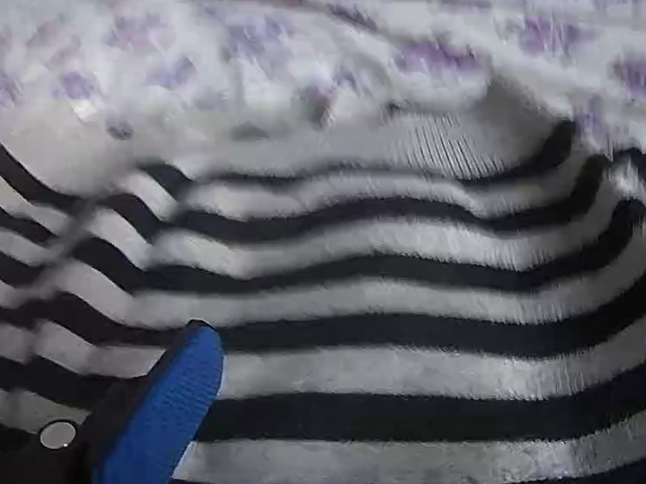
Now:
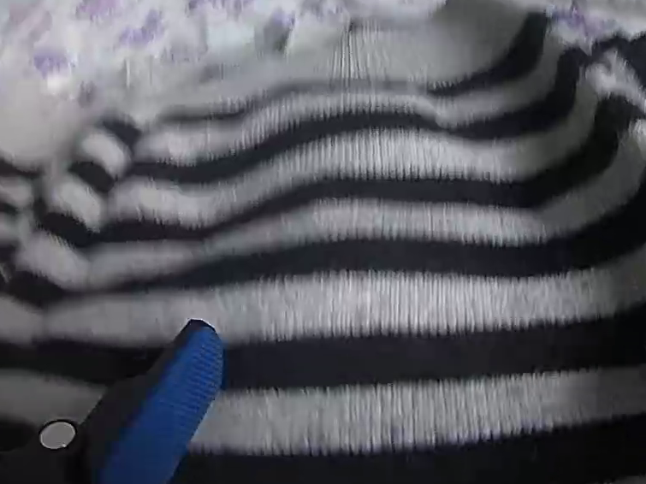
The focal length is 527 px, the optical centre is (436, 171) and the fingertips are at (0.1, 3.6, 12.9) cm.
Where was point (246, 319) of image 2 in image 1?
[300, 372]
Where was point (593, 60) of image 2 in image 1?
[613, 166]
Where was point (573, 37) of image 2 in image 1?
[599, 145]
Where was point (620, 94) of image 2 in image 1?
[635, 197]
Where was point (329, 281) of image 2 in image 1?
[375, 347]
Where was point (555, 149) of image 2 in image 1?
[573, 241]
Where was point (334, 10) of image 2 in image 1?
[369, 85]
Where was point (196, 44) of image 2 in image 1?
[231, 96]
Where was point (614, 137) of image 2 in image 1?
[628, 231]
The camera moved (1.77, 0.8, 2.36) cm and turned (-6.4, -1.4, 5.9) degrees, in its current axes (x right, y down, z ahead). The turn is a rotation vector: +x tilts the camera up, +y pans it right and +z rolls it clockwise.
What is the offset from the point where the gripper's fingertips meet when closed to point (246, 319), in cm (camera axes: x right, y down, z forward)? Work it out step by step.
Match in image 1: (300, 372)
Lens distortion: significant, but it mostly cancels in the depth
Corrected for the turn = (300, 372) rotated by (6.4, 1.4, -5.9) degrees = (336, 318)
Parallax in x = 336 − 246 = 90 px
Pixels from centre = 336 − 436 = -100 px
Depth = (focal length × move right − pixels from centre × move ahead) ÷ parallax = (527 × 1.77 − (-100) × 2.36) ÷ 90 = (932.79 − (-236)) ÷ 90 = 1168.79 ÷ 90 = 13.0 cm
Right of the camera ≈ -5.1 cm
Down from the camera ≈ 3.9 cm
Offset = (right, down, depth) − fingertips = (-5.1, 3.9, 13.0) − (0.1, 3.6, 12.9) = (-5.2, 0.3, 0.1) cm
If I closed now, would that point be between the fingertips? no
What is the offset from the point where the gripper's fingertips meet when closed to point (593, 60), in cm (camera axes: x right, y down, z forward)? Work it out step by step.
Match in image 1: (613, 166)
Lens distortion: too large to triangulate
Depth ≈ 16.9 cm
Right of the camera ≈ 5.3 cm
Down from the camera ≈ -3.8 cm
Offset = (right, down, depth) − fingertips = (5.3, -3.8, 16.9) − (0.1, 3.6, 12.9) = (5.2, -7.4, 4.0) cm
If I closed now, would that point be between the fingertips? no
